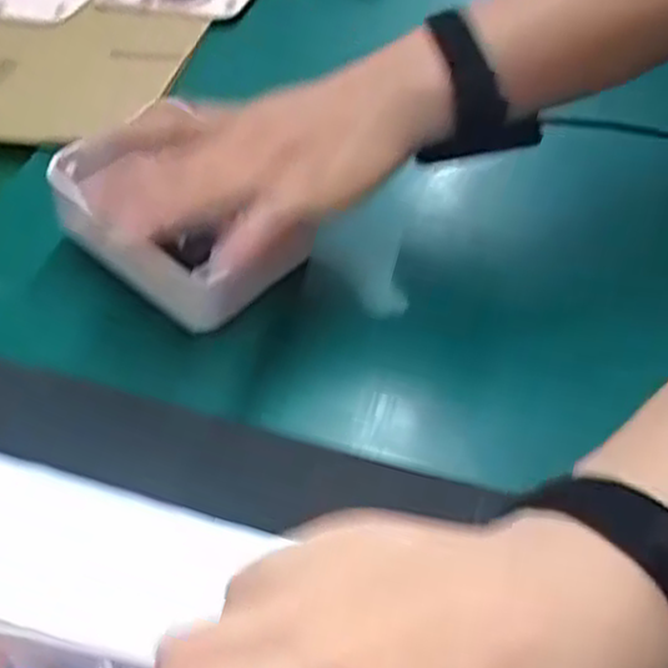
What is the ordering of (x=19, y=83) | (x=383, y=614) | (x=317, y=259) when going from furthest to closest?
(x=19, y=83)
(x=317, y=259)
(x=383, y=614)

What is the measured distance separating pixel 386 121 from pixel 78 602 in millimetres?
261

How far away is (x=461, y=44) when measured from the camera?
0.418m

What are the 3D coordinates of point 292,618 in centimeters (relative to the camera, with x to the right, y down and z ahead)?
(-1.0, 6.7, 20.8)

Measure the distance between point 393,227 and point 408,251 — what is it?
20 mm

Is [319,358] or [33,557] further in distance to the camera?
[319,358]

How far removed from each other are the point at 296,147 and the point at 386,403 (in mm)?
202

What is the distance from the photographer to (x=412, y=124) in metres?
0.430

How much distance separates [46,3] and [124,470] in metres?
0.458

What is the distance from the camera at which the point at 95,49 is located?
25.69 inches

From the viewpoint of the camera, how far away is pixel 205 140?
16.88 inches

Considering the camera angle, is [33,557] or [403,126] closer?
[33,557]

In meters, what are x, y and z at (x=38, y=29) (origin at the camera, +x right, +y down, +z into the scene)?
(-0.229, -0.236, 0.671)

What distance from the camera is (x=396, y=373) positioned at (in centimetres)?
56.0

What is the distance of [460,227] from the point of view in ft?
1.687

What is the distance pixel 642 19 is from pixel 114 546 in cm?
36.3

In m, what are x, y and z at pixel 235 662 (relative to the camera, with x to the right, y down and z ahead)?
(-0.022, 0.074, 0.201)

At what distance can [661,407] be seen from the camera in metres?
0.299

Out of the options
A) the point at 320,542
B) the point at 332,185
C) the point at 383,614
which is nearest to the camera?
the point at 383,614

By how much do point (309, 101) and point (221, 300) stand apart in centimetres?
11.0

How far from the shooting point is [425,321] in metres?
0.548

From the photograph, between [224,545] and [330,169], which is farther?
[330,169]

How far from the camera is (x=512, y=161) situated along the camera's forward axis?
493 millimetres
